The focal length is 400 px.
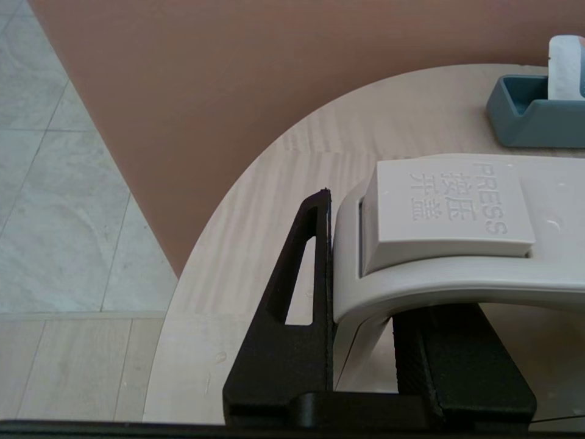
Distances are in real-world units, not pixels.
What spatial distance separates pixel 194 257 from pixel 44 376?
896mm

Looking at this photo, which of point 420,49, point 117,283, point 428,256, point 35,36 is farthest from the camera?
point 35,36

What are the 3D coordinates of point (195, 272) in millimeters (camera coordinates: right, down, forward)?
(-60, 33, 252)

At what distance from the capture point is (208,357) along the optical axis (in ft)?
0.737

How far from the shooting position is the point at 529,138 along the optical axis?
1.047 ft

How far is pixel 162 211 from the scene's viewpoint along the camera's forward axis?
648 millimetres

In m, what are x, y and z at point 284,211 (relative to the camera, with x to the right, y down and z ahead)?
(-0.005, -0.006, 0.279)

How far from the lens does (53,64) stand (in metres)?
1.481

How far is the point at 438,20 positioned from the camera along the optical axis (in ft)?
1.202

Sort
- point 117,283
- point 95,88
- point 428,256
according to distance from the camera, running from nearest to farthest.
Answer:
point 428,256, point 95,88, point 117,283

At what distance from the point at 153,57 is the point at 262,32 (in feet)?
0.377

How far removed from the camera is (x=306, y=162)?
303 mm

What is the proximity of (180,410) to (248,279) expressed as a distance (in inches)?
3.16

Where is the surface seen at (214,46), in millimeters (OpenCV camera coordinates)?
(-76, -170, 399)

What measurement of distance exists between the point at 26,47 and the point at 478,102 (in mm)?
1691

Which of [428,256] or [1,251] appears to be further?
[1,251]

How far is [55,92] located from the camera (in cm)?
139.5

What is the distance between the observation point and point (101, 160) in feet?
4.115

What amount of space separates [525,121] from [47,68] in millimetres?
1612

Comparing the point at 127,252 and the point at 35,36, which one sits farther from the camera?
the point at 35,36

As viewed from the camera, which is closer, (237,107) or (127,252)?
(237,107)

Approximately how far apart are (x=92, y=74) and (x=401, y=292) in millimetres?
452

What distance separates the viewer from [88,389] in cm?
91.7
